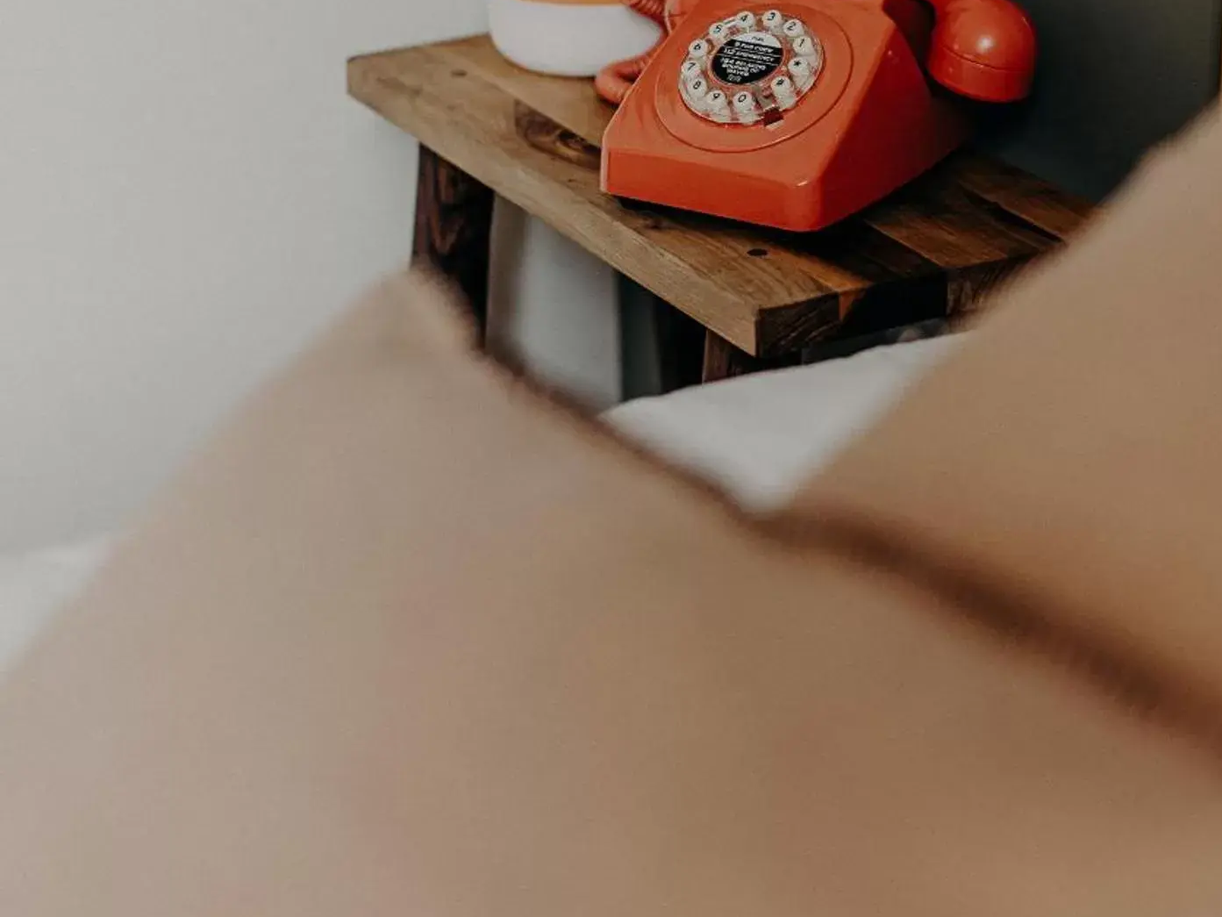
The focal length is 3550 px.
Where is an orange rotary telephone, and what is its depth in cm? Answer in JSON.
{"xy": [803, 78], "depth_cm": 173.3}
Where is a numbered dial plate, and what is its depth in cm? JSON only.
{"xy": [750, 67], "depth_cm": 175.0}
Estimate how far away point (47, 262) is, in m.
2.075
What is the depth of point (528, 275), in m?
2.239
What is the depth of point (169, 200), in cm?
210.9
